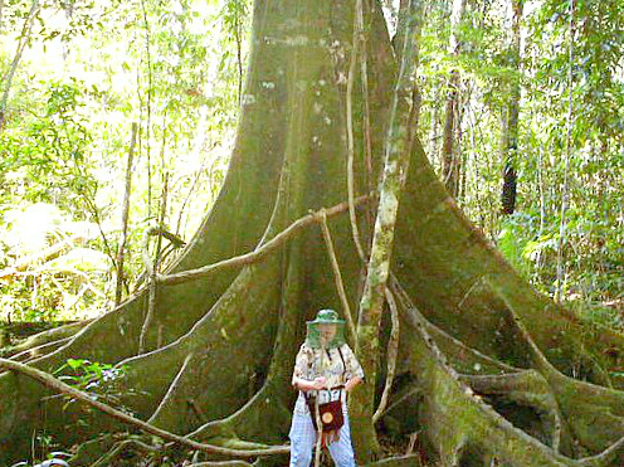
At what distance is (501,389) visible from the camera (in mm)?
5242

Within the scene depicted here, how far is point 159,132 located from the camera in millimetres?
10142

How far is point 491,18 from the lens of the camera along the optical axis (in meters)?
12.5

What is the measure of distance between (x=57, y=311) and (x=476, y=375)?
6.52 m

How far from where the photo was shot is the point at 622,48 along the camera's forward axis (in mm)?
8724

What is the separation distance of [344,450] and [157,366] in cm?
168

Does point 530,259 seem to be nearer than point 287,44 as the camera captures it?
No

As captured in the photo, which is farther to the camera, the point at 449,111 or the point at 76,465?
the point at 449,111

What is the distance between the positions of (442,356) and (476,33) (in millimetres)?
4791

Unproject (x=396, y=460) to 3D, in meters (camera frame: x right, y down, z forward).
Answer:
(0.56, 1.49, 4.73)

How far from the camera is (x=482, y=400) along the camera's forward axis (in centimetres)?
498

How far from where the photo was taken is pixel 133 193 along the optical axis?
11.7 m

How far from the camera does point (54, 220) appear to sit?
10.1 m

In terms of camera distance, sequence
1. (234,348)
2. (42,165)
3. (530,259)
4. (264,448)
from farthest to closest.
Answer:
(530,259), (42,165), (234,348), (264,448)

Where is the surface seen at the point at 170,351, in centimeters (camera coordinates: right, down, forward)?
(-106, 89, 545)

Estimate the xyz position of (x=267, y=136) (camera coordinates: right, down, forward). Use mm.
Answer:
(-391, -851, 6329)

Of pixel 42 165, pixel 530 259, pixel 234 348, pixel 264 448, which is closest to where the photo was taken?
pixel 264 448

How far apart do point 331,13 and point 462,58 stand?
8.07 ft

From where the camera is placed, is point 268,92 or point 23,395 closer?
point 23,395

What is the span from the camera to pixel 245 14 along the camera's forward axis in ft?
28.5

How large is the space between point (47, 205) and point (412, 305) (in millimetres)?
5483

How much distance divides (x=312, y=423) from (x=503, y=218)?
26.9ft

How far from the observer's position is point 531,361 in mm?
5571
